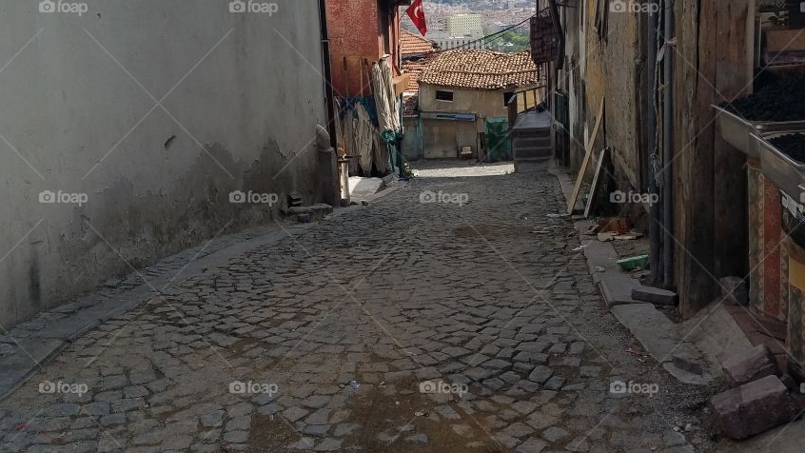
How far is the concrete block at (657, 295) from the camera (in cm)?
564.5
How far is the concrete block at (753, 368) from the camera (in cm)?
401.2
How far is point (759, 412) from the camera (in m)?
3.646
